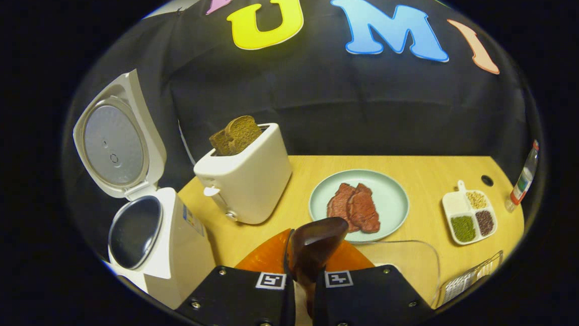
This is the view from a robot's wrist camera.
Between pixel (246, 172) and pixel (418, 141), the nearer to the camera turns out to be pixel (246, 172).
